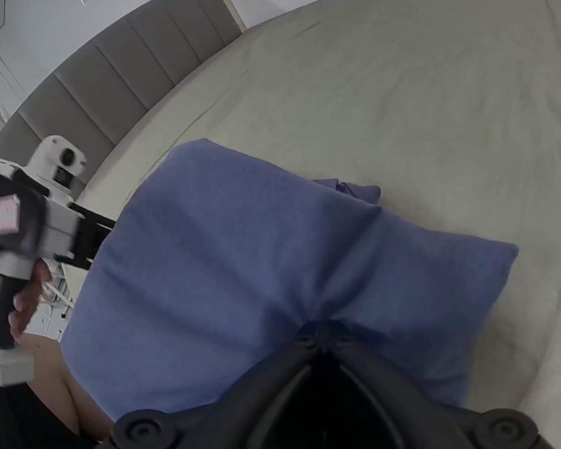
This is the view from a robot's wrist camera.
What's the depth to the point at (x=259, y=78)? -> about 37.6 cm
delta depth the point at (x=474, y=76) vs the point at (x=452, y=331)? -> about 8.0 cm
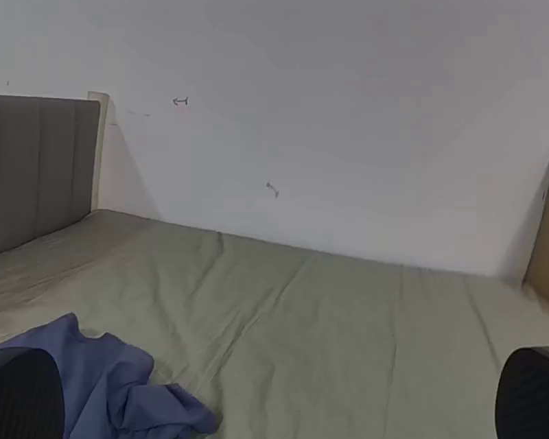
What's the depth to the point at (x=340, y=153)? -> about 116.4 cm
